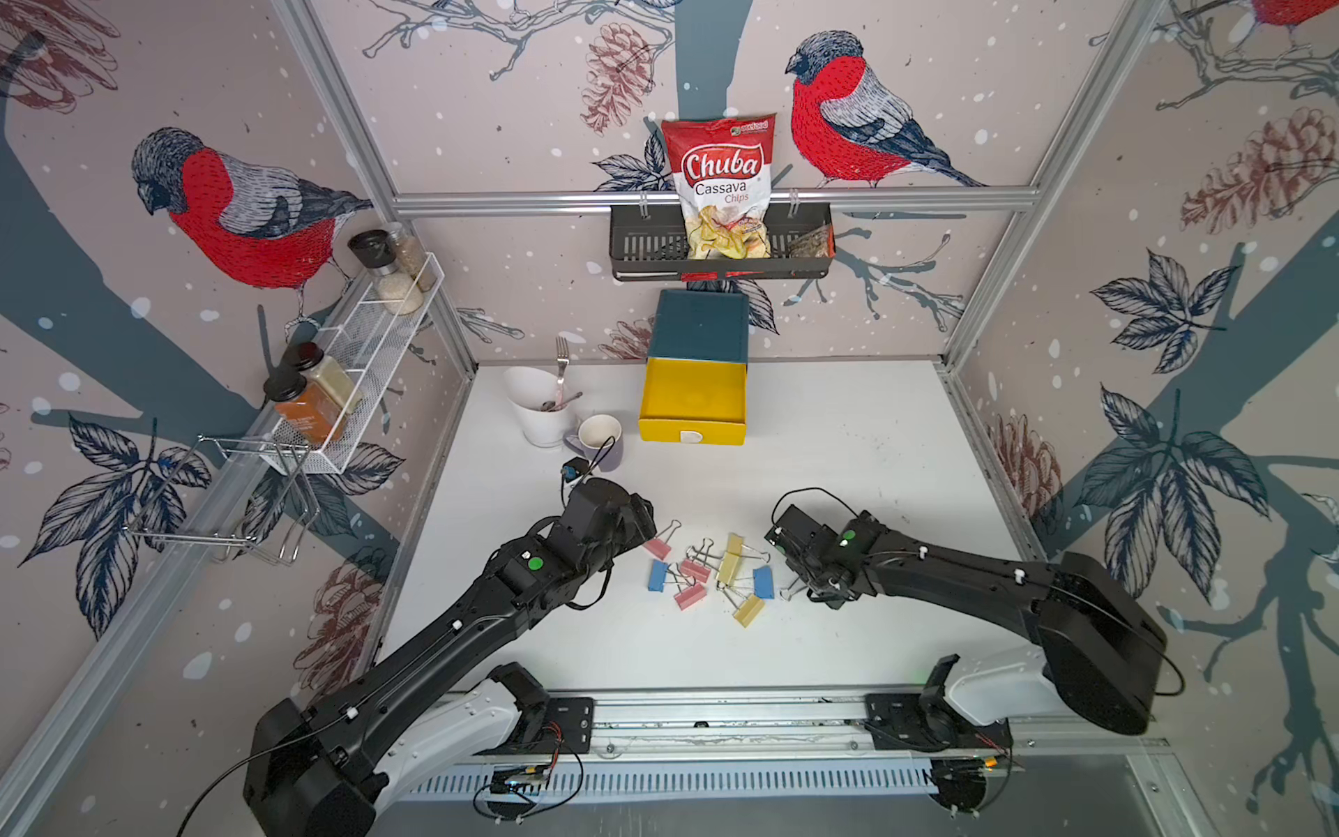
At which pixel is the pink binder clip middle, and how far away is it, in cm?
(696, 568), 90.0 cm
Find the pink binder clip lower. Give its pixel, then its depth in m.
(684, 598), 0.862 m
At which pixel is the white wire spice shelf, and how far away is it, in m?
(375, 321), 0.865 m
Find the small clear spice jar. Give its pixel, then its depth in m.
(413, 261), 0.869 m
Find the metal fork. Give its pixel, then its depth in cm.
(562, 347), 104.0 cm
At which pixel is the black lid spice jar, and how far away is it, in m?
(398, 292), 0.842 m
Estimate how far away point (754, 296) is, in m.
1.167
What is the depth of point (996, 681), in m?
0.556
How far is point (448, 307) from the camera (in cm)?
113.2
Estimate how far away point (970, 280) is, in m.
1.144
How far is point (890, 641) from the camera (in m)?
0.822
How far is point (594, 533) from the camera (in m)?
0.588
